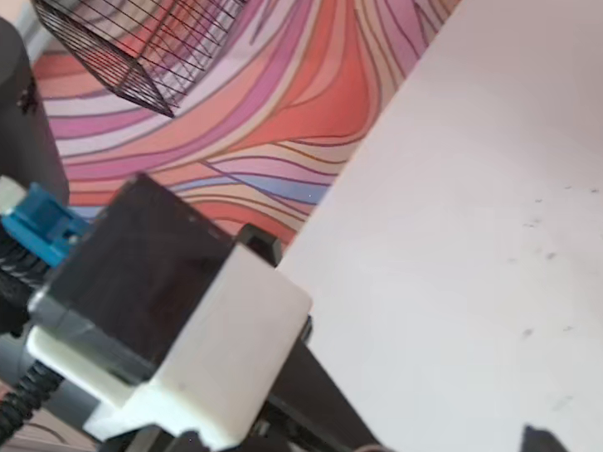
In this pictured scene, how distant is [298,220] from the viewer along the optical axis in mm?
791

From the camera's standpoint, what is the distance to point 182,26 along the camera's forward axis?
1.972 ft

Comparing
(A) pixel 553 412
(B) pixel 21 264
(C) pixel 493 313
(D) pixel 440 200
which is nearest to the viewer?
(B) pixel 21 264

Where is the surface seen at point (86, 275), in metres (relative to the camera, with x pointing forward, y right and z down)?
(0.107, -0.038, 0.008)

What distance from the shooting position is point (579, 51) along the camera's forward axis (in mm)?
510

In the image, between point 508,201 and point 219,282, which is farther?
point 508,201

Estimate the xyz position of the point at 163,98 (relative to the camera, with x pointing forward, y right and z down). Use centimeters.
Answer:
(63.6, -15.4, -13.8)

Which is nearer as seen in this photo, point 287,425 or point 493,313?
point 287,425

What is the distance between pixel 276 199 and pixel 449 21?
31.5 cm

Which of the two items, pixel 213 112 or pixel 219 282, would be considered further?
pixel 213 112

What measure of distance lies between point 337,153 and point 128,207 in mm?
661

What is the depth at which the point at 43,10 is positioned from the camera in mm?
526

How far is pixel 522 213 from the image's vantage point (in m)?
0.499

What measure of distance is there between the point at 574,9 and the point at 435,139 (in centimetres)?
19.4

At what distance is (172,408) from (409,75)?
695 mm

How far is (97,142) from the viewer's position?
64.2 centimetres

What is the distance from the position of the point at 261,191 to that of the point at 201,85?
0.524 ft

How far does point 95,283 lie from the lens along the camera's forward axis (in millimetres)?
107

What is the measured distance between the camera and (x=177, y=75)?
0.618 meters

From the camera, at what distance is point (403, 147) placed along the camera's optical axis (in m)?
0.648

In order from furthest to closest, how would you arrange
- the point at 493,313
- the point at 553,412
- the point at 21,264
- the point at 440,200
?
the point at 440,200
the point at 493,313
the point at 553,412
the point at 21,264

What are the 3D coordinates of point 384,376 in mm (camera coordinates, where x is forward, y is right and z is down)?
(553, 82, 132)

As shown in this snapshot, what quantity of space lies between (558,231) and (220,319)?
0.428 m
